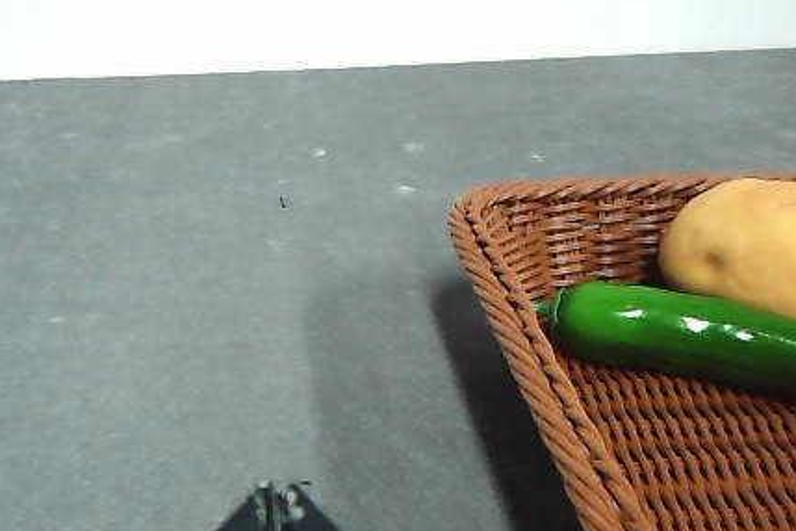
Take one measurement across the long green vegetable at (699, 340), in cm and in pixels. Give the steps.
Actual size ≈ 3.0 cm
Opposite edges: (691, 376), (709, 298)
Apparent size = √((709 - 691)² + (376 - 298)²) = 80 px
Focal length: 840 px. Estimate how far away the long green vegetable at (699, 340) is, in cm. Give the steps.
Distance = focal length × actual size / apparent size = 840 × 3.0 / 80 = 31.5 cm
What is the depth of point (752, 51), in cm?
73.2
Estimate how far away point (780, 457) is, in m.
0.294
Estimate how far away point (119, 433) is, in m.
0.334
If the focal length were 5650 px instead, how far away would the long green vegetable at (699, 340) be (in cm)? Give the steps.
Distance = focal length × actual size / apparent size = 5650 × 3.0 / 80 = 211.9 cm
